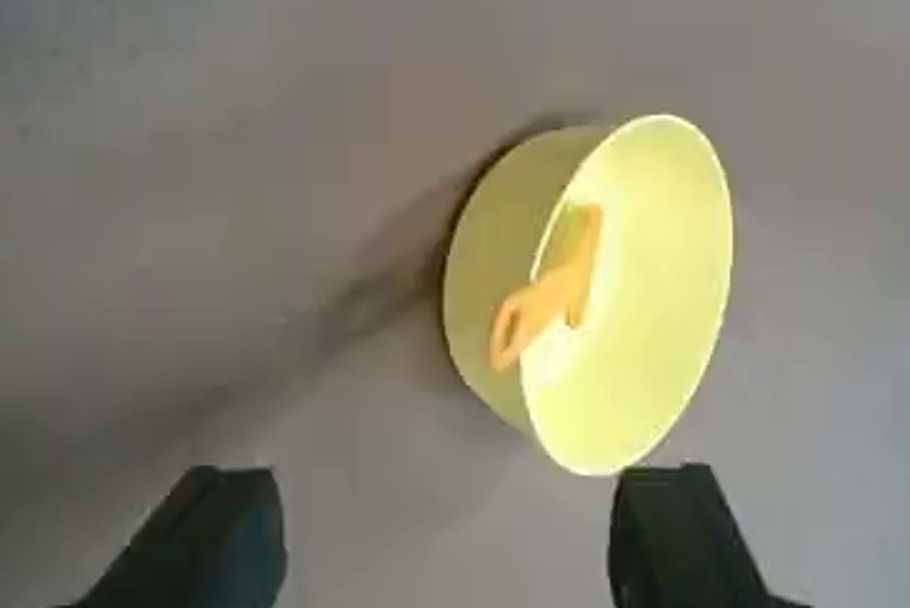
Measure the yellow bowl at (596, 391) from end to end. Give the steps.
Real size ≈ 11.2 cm
Edges: (587, 126), (587, 474)
Apparent size = 474 - 126 = 348 px
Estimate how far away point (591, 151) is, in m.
0.28
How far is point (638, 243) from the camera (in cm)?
36.3
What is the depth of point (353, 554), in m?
0.30
